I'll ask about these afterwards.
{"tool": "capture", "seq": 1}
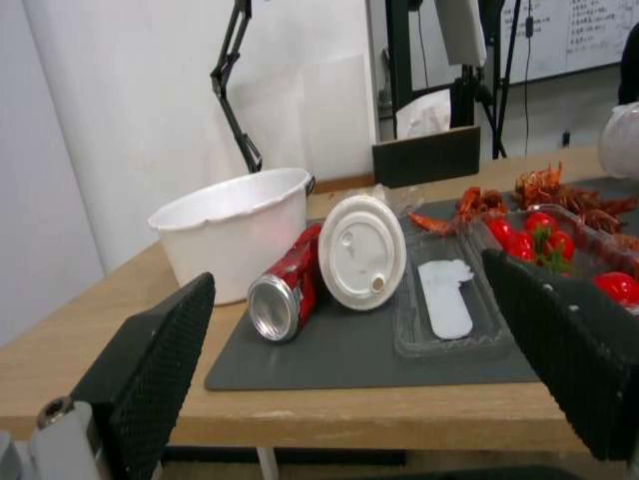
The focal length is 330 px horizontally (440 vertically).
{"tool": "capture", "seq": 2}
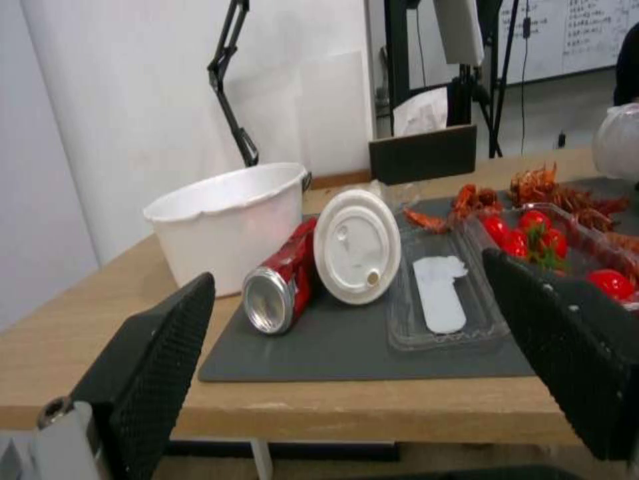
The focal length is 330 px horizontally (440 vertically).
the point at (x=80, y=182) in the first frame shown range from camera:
1.02 metres
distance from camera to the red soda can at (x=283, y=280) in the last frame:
0.31 metres
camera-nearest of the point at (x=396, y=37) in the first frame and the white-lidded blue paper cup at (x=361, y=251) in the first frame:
the white-lidded blue paper cup at (x=361, y=251) in the first frame
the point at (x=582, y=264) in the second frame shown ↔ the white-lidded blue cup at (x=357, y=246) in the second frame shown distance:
0.22 metres
